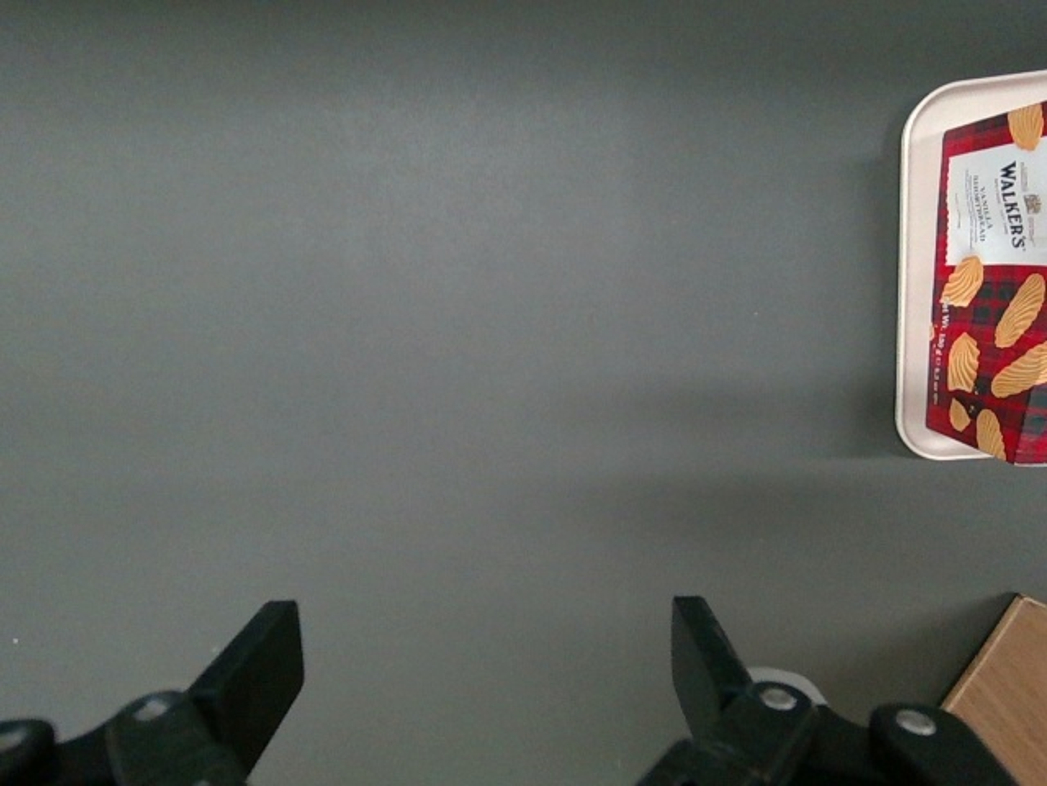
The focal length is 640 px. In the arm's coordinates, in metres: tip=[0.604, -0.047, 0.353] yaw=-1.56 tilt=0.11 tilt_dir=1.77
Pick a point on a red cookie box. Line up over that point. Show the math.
Red cookie box: pixel (992, 295)
Where the gripper would land: (556, 386)
Offset right in the image ≈ 0.287 m
Offset up in the image ≈ 0.069 m
Image right, in the arm's axes = (cos(yaw), sin(yaw)) = (cos(-1.56), sin(-1.56)) = (0.011, -1.000)
Image up, in the arm's axes = (-sin(yaw), cos(yaw)) = (1.000, 0.011)
Move = offset right × image right + offset up × image up = 0.287 × (0.011, -1.000) + 0.069 × (1.000, 0.011) = (0.072, -0.286) m
New position = tip + move = (0.604, -0.047) + (0.072, -0.286) = (0.676, -0.333) m
Distance to move = √(0.072² + (-0.286)²) = 0.295 m
Lined up before moving (within 0.02 m)? 0.295 ≥ 0.02, so no
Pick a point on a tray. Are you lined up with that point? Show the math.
Tray: pixel (910, 261)
Where the gripper would land: (556, 386)
Offset right in the image ≈ 0.257 m
Offset up in the image ≈ 0.093 m
Image right, in the arm's axes = (cos(yaw), sin(yaw)) = (cos(-1.56), sin(-1.56)) = (0.011, -1.000)
Image up, in the arm's axes = (-sin(yaw), cos(yaw)) = (1.000, 0.011)
Move = offset right × image right + offset up × image up = 0.257 × (0.011, -1.000) + 0.093 × (1.000, 0.011) = (0.096, -0.256) m
New position = tip + move = (0.604, -0.047) + (0.096, -0.256) = (0.700, -0.303) m
Distance to move = √(0.096² + (-0.256)²) = 0.273 m
Lined up (within 0.02 m)? 0.273 ≥ 0.02, so no
